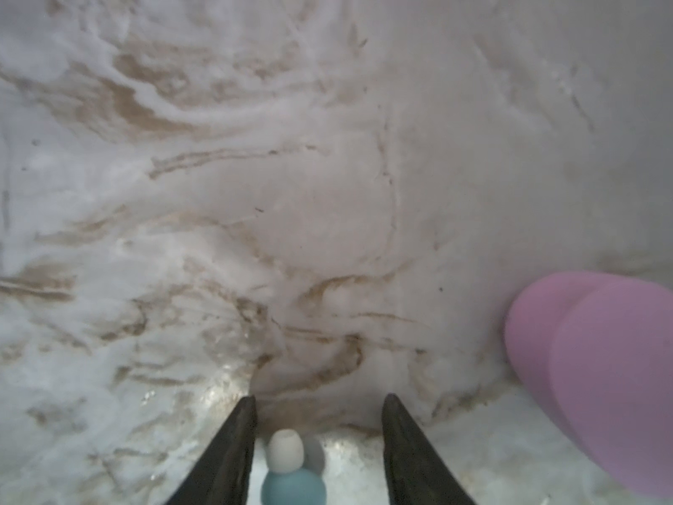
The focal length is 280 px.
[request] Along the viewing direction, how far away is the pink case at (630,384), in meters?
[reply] Approximately 0.079 m.
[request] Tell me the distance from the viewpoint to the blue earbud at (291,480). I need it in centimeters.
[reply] I'd estimate 8.7 cm.
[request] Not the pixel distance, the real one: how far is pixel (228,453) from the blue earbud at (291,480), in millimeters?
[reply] The distance is about 31 mm.
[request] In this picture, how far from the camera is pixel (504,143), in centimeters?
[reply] It's 9.3 cm away.
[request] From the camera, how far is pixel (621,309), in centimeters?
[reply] The camera is 7.7 cm from pixel (621,309).
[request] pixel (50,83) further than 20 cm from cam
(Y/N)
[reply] N
